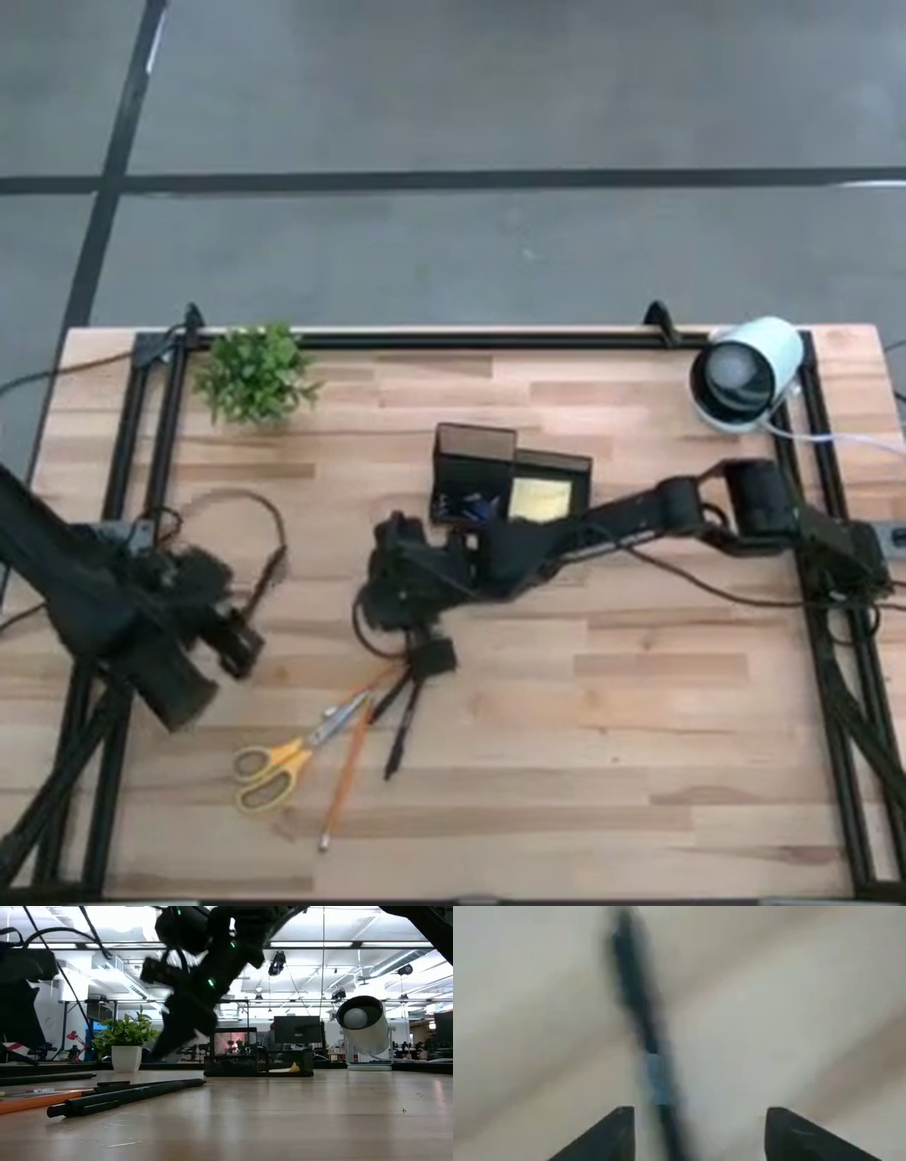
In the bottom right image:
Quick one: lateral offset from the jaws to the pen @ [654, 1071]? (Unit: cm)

1.3 centimeters to the left or so.

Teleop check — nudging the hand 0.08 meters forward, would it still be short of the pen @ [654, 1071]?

No.

